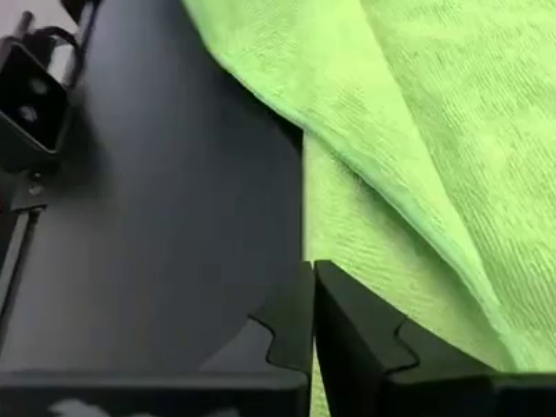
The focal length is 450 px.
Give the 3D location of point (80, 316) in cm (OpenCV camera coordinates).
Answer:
(-7.8, 4.3, 17.3)

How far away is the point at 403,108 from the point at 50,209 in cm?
16.4

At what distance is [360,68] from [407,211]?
0.068 metres

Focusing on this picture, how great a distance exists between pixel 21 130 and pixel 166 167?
0.221ft

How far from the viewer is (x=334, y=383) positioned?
0.276ft

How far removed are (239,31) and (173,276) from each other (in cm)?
12.2

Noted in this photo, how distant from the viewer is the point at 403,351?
0.063 meters

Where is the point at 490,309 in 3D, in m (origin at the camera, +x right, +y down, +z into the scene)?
(0.060, 0.029, 0.127)

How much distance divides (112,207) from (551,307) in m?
0.170

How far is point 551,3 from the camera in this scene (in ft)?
0.637

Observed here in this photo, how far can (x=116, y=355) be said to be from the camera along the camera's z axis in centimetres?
16.1

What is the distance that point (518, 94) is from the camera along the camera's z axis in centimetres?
17.5

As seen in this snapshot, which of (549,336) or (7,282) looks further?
(7,282)

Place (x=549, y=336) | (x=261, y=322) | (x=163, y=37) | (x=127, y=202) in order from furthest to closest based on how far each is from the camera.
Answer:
(x=163, y=37), (x=127, y=202), (x=549, y=336), (x=261, y=322)

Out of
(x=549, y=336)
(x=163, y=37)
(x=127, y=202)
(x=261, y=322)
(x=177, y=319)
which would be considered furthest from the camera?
(x=163, y=37)

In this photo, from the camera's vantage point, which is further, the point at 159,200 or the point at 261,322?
the point at 159,200

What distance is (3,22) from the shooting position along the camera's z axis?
2.079 metres

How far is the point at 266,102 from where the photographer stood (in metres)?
0.190

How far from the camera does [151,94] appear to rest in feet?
0.758

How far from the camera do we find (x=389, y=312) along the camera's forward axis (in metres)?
0.077

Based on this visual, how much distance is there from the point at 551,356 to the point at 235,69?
16.4 centimetres

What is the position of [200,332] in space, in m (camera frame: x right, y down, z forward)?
(-0.028, 0.044, 0.158)

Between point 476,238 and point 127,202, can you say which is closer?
point 476,238
